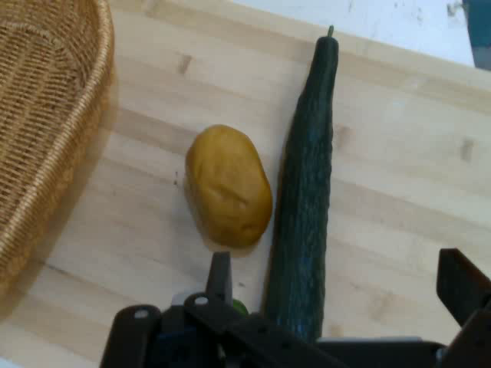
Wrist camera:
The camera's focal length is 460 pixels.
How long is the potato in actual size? 88 millimeters
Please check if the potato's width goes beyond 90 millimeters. Nope
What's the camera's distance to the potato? 313 millimeters
